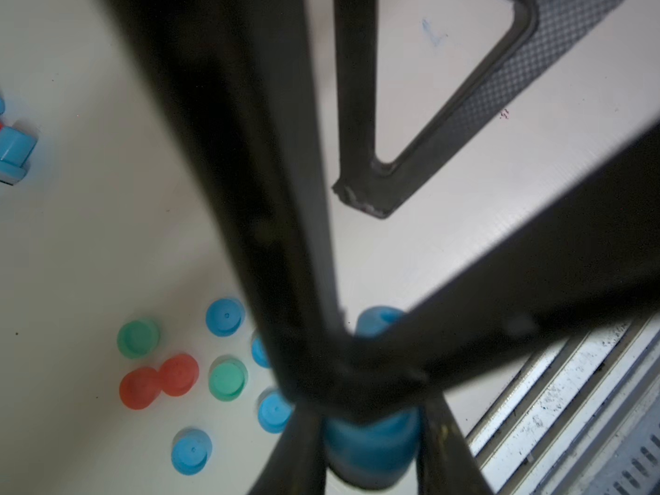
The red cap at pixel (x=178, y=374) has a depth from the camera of 0.233 m.
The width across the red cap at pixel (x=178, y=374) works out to 0.030 m.
